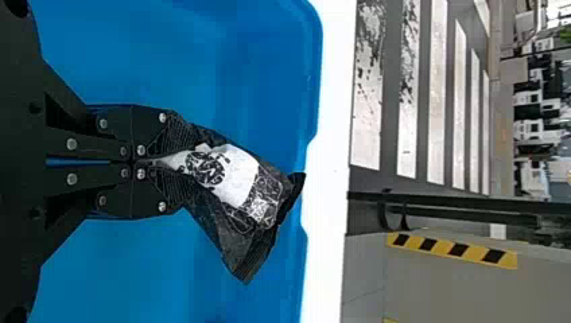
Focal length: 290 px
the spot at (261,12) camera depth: 0.25 m.
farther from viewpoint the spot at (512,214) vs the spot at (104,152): The spot at (512,214).
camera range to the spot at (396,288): 2.11 m.
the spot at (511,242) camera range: 2.02 m.
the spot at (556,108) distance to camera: 7.62 m.
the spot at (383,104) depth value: 2.22 m.
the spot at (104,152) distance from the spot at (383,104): 2.28 m.
